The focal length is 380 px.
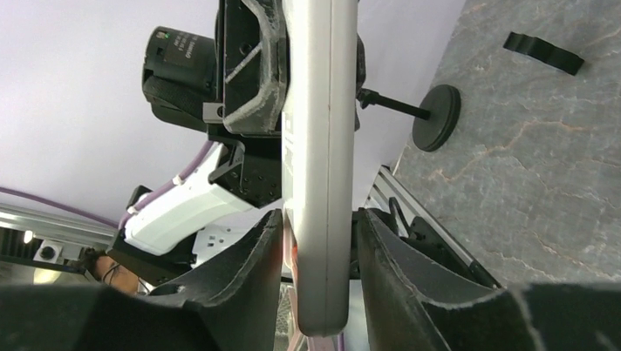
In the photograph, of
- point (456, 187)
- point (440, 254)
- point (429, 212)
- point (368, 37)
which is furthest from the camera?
point (368, 37)

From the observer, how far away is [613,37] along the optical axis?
351 millimetres

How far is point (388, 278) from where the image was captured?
0.08 metres

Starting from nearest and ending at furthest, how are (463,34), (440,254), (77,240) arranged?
(440,254) → (463,34) → (77,240)

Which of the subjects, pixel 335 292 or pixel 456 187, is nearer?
pixel 335 292

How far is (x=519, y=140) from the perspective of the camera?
17.09 inches

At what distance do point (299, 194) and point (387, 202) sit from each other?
634 millimetres

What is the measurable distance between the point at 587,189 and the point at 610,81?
106 millimetres

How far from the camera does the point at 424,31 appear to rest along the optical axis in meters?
0.69

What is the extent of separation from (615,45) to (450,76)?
0.28m

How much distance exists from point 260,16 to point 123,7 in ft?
2.00

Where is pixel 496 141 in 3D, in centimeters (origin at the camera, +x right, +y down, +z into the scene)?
(23.8, -4.3, 47.1)

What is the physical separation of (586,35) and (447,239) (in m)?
0.29

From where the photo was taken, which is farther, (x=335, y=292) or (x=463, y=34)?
(x=463, y=34)

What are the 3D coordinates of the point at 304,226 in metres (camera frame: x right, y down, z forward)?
(-0.001, 0.014, 0.105)

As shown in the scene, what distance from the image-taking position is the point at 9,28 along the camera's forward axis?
0.62 m

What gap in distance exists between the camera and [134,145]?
0.71m

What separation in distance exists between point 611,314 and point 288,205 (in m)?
0.10

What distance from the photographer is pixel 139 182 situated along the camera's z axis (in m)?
0.73

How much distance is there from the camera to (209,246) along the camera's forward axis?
480 millimetres

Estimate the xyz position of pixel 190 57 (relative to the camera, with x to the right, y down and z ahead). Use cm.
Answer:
(-8.1, -8.0, 25.7)

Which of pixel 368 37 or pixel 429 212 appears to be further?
pixel 368 37

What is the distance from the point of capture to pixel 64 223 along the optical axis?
722 millimetres
